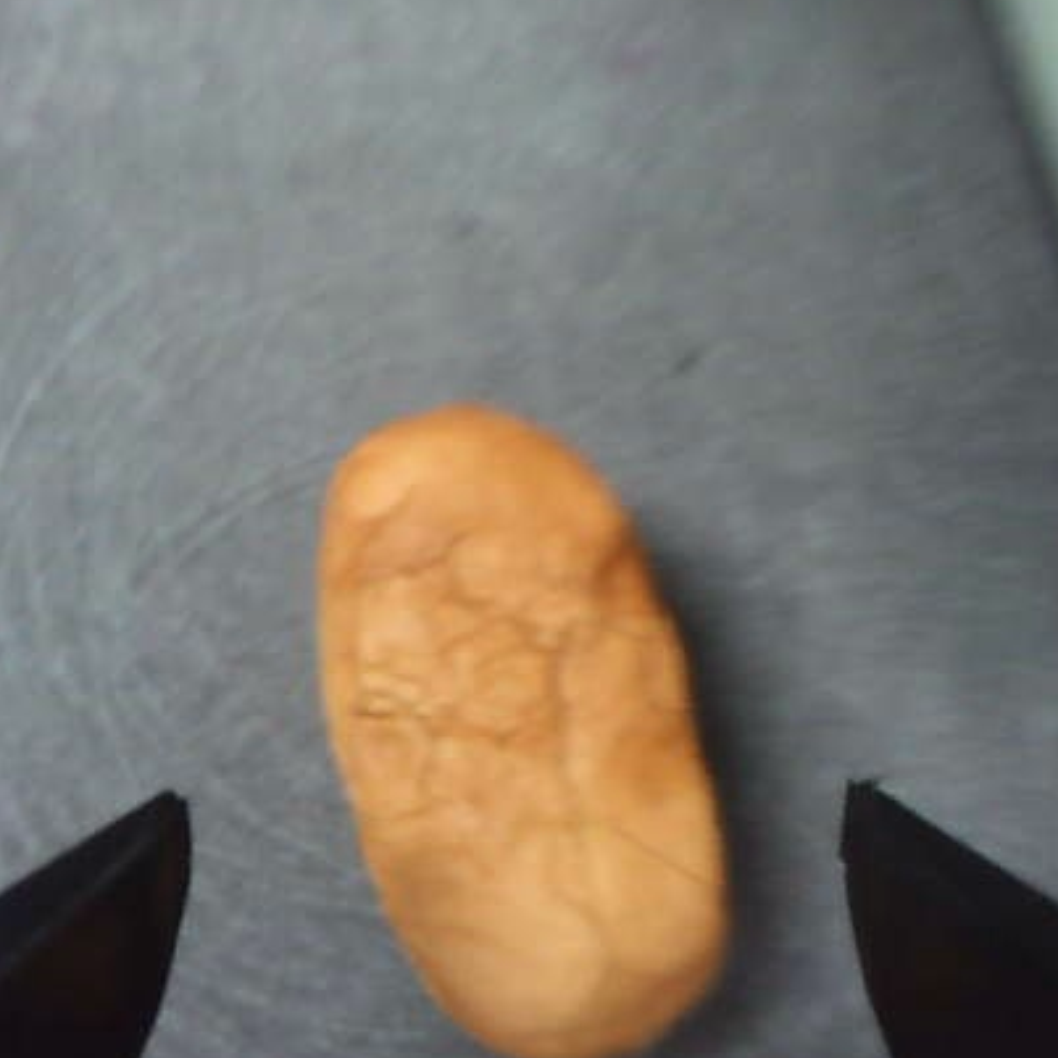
### Does the potato at (x=522, y=735) surpass 0.02 m in width?
yep

### Work out how long the potato at (x=522, y=735) is.
roughly 0.091 m

